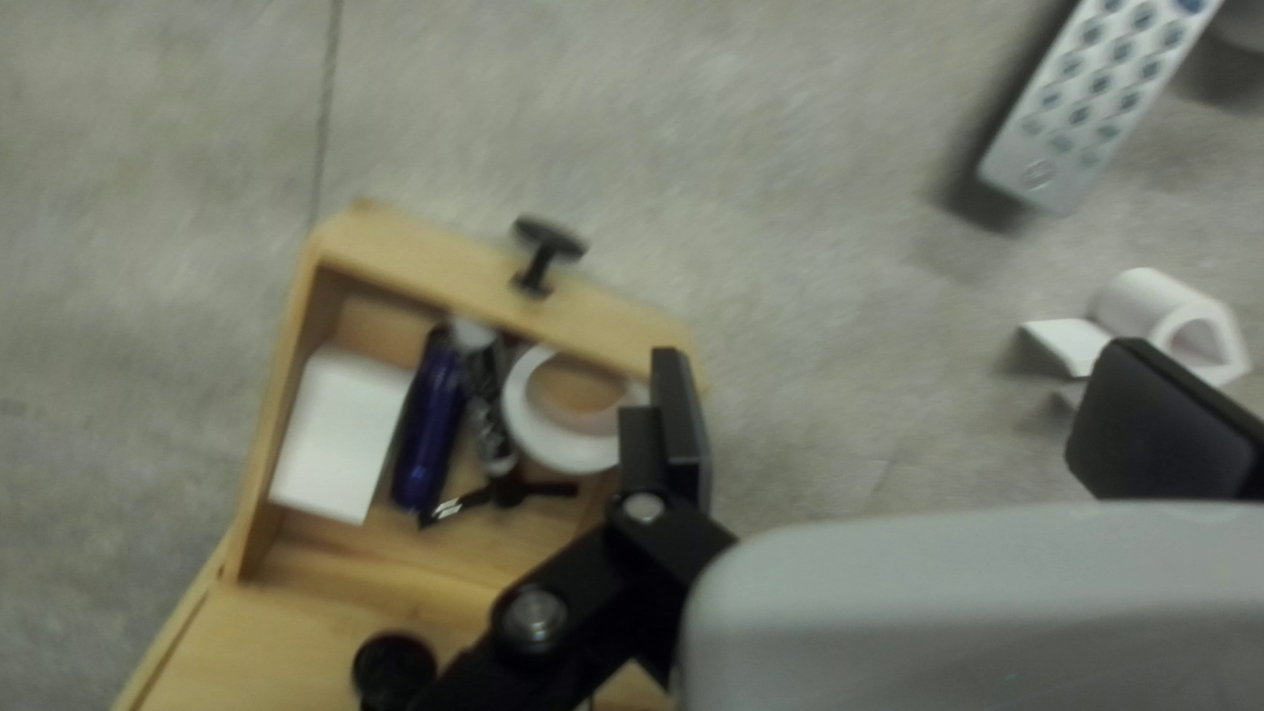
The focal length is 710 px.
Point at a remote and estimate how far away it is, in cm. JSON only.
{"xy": [1126, 38], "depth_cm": 26.0}
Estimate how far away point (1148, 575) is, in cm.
7.4
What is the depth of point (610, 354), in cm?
27.6
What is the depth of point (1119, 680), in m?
0.064
